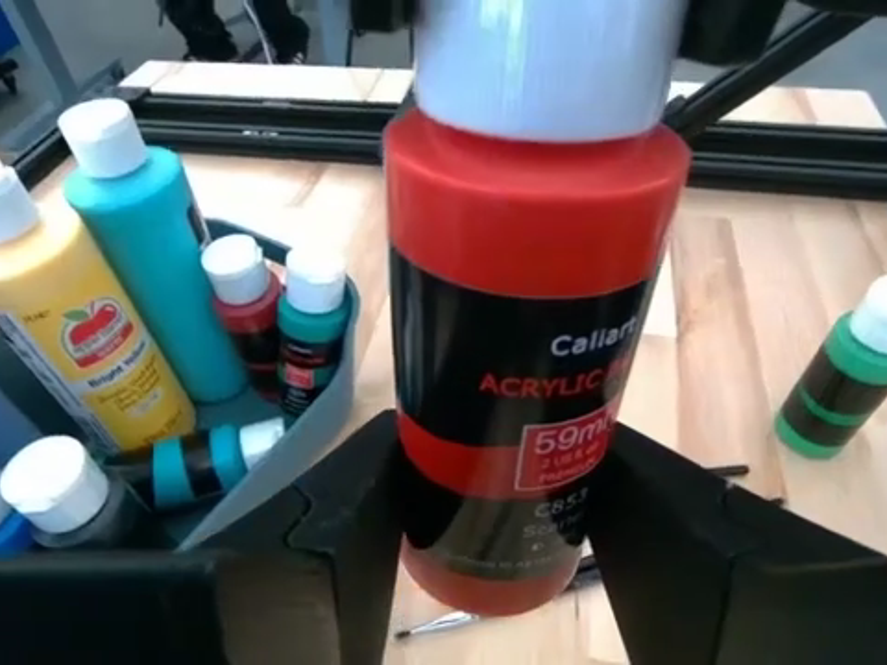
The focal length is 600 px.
Trimming the picture strip by strip from its top, does the grey caddy at x=278, y=453 survive longer than the red paint bottle at x=536, y=351?
Answer: yes
After rotating this photo by 180 degrees, is the green bottle at x=850, y=370 to the left or right of the grey caddy at x=278, y=453?
Answer: left
Tallying items from right to left across the image, does the red paint bottle at x=536, y=351 get tallied before the green bottle at x=850, y=370?
Answer: no
After a quarter turn clockwise of the image, which of the grey caddy at x=278, y=453 or the red paint bottle at x=536, y=351 lies closer to the left edge?
Answer: the grey caddy
When the grey caddy at x=278, y=453 is dragged toward the photo's centre, which side of it leads, right or left?
Answer: right
